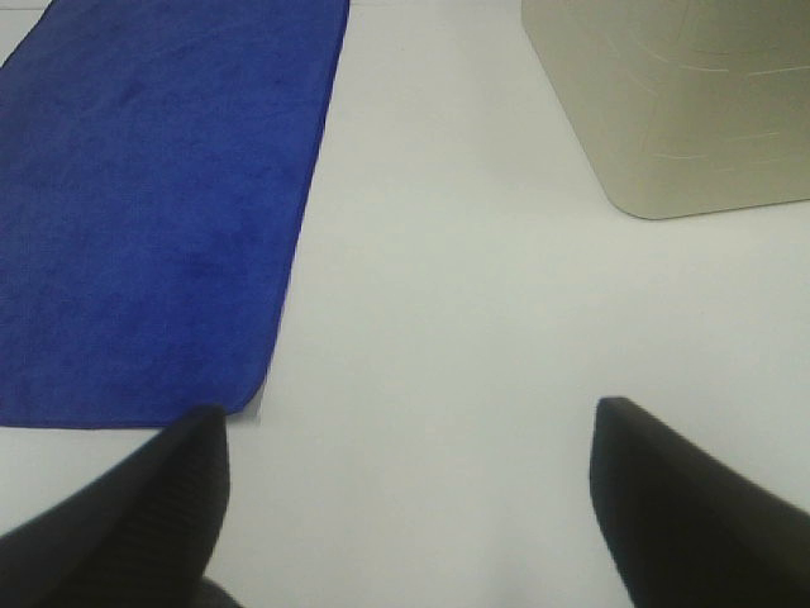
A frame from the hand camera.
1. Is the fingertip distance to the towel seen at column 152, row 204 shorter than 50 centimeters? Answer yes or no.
Yes
